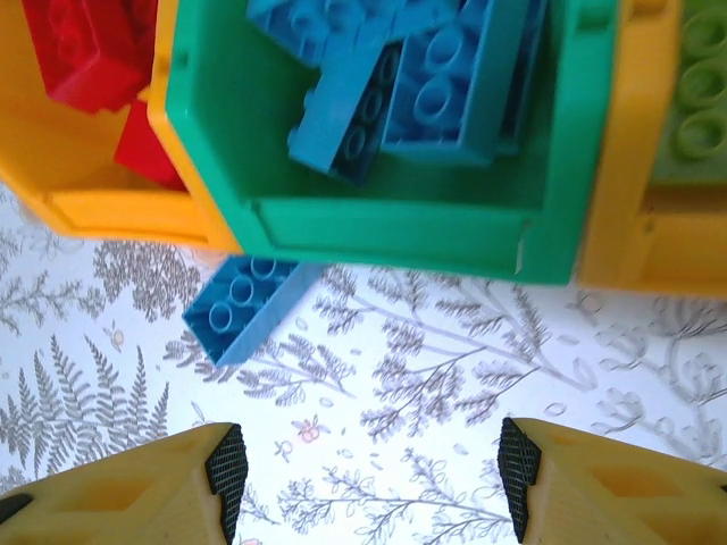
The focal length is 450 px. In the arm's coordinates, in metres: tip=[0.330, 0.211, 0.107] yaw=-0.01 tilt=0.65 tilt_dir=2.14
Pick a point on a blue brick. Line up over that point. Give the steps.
Blue brick: at (319, 31)
Spot straight below the gripper: (459, 380)
Error right in the picture ~ -0.030 m
Error up in the picture ~ 0.123 m
Picture right, in the arm's axes = (cos(yaw), sin(yaw)) = (cos(-0.01), sin(-0.01)) = (1.000, -0.010)
Picture up, in the arm's axes = (-sin(yaw), cos(yaw)) = (0.010, 1.000)
Move = error right * picture right + error up * picture up = -0.030 * (1.000, -0.010) + 0.123 * (0.010, 1.000) = (-0.029, 0.123) m
New position = tip + move = (0.330, 0.211) + (-0.029, 0.123) = (0.301, 0.334) m
Length of the move = sqrt((-0.029)**2 + 0.123**2) = 0.126 m
Already lined up (within 0.02 m)? 0.126 >= 0.02, so no
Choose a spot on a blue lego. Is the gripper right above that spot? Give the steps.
Blue lego: at (251, 292)
Spot straight below the gripper: (459, 380)
Error right in the picture ~ -0.081 m
Error up in the picture ~ 0.037 m
Picture right, in the arm's axes = (cos(yaw), sin(yaw)) = (cos(-0.01), sin(-0.01)) = (1.000, -0.010)
Picture up, in the arm's axes = (-sin(yaw), cos(yaw)) = (0.010, 1.000)
Move = error right * picture right + error up * picture up = -0.081 * (1.000, -0.010) + 0.037 * (0.010, 1.000) = (-0.081, 0.038) m
New position = tip + move = (0.330, 0.211) + (-0.081, 0.038) = (0.249, 0.249) m
Length of the move = sqrt((-0.081)**2 + 0.038**2) = 0.089 m
Lined up (within 0.02 m)? 0.089 >= 0.02, so no
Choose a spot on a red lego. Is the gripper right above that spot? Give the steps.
Red lego: at (140, 152)
Spot straight below the gripper: (459, 380)
Error right in the picture ~ -0.133 m
Error up in the picture ~ 0.103 m
Picture right, in the arm's axes = (cos(yaw), sin(yaw)) = (cos(-0.01), sin(-0.01)) = (1.000, -0.010)
Picture up, in the arm's axes = (-sin(yaw), cos(yaw)) = (0.010, 1.000)
Move = error right * picture right + error up * picture up = -0.133 * (1.000, -0.010) + 0.103 * (0.010, 1.000) = (-0.132, 0.104) m
New position = tip + move = (0.330, 0.211) + (-0.132, 0.104) = (0.198, 0.315) m
Length of the move = sqrt((-0.132)**2 + 0.104**2) = 0.168 m
Lined up (within 0.02 m)? 0.168 >= 0.02, so no
